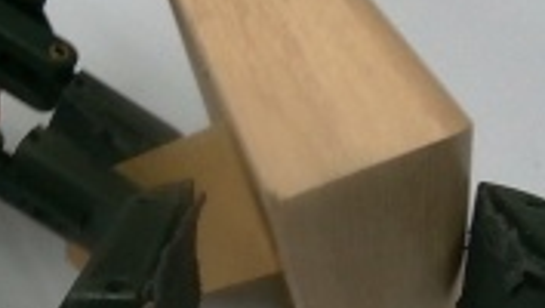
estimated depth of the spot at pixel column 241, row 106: 9.2 centimetres
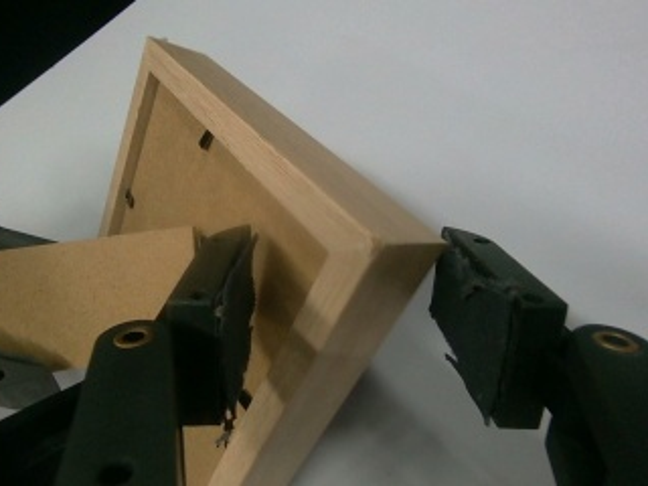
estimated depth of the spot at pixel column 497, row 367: 7.6 centimetres
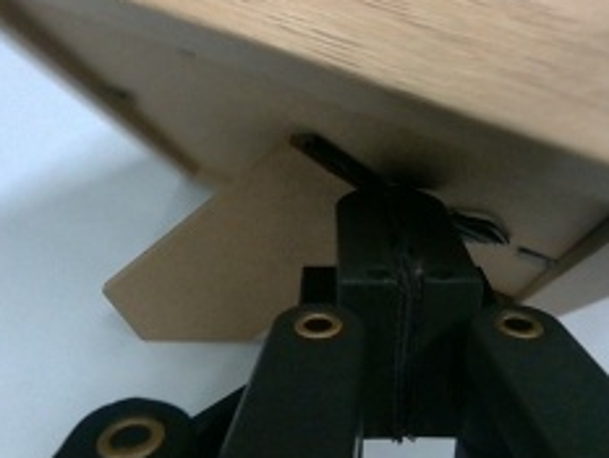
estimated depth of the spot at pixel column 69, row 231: 18.5 centimetres
